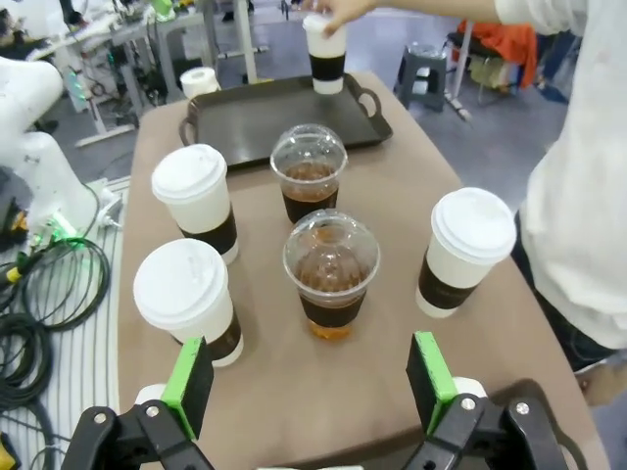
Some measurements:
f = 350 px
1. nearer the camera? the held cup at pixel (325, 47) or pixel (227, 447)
Pixel (227, 447).
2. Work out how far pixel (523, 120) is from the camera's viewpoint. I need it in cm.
Approx. 230.7 centimeters.
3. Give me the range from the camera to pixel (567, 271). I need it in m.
Approx. 0.430 meters.
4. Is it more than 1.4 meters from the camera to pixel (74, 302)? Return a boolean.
False
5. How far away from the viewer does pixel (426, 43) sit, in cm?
Approx. 313.6 centimeters.
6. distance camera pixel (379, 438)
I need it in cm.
Approx. 35.3 centimeters.
